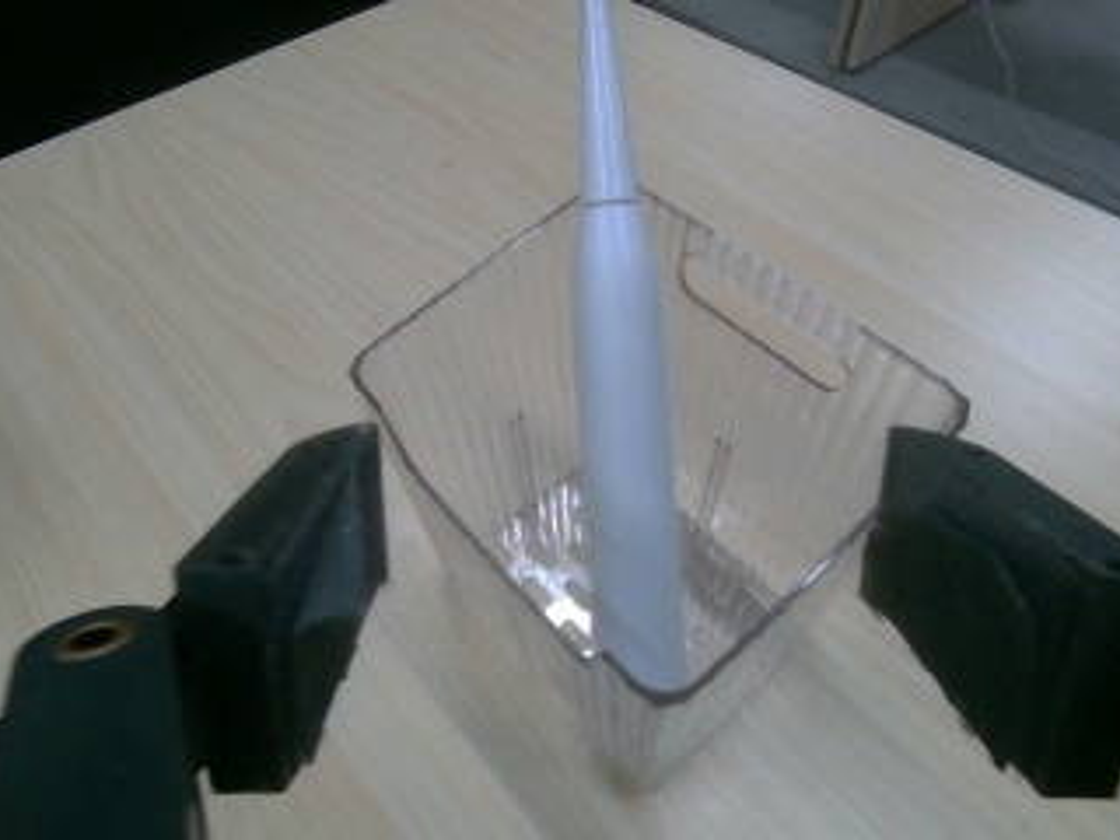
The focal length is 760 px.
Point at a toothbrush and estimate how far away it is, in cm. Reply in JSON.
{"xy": [624, 404], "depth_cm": 19.1}
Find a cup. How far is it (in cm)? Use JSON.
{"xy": [799, 376], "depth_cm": 18.9}
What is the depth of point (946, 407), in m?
0.156
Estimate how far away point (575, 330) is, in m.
0.195
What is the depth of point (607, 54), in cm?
19.2
